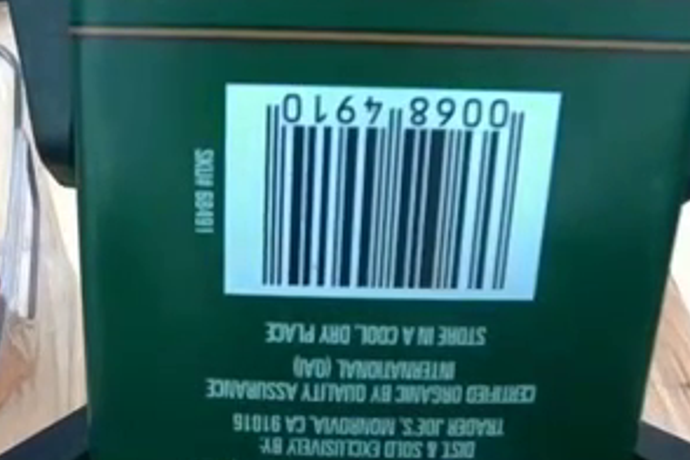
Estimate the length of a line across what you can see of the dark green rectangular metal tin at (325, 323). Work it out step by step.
Real size: about 5.4 cm
Endpoints: (84, 320), (652, 328)
Apparent size = sqrt((652 - 84)^2 + (328 - 320)^2) = 568 px
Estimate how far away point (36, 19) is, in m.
0.074
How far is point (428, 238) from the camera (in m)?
0.068
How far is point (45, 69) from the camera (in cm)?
7.4
